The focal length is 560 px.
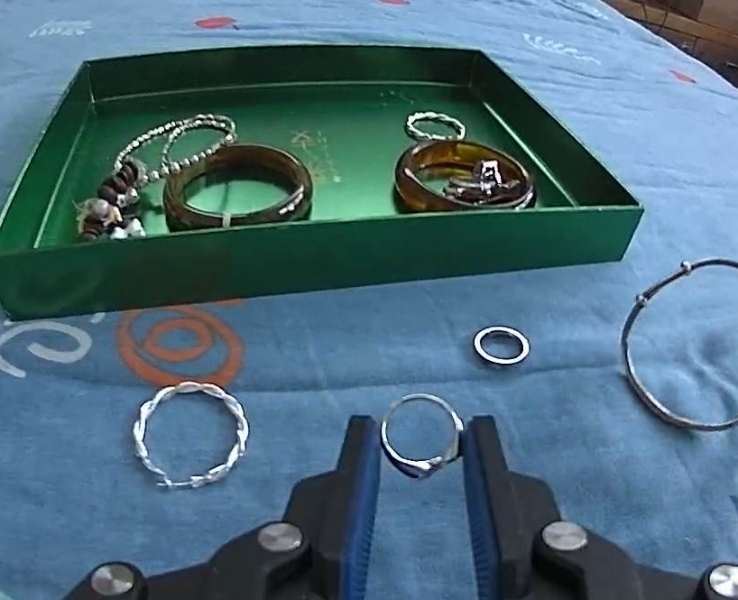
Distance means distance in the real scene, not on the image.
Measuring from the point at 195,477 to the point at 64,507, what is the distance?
1.86 inches

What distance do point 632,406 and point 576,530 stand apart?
0.143m

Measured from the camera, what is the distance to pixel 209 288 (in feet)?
0.710

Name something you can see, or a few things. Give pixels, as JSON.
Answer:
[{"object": "small silver ring", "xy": [418, 435]}, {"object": "twisted bracelet", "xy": [191, 432]}, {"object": "plain band", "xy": [503, 346]}]

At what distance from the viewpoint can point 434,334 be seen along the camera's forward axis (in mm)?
219

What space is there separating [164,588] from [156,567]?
0.296 feet

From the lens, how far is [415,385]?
0.200 meters

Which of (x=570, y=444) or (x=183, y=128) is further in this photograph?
(x=183, y=128)

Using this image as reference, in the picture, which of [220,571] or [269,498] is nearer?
[220,571]

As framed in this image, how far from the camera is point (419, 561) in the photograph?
0.505 ft

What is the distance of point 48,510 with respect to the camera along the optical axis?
151mm

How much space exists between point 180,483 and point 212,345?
56mm

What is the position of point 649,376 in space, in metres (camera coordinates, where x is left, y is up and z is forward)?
(-0.117, -0.033, 0.210)

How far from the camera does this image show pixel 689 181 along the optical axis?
1.158 feet

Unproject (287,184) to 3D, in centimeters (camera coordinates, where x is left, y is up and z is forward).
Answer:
(4.2, 5.9, 27.8)

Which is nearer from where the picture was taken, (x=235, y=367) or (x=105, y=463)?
(x=105, y=463)

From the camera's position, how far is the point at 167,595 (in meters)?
0.070

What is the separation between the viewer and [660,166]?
1.192ft
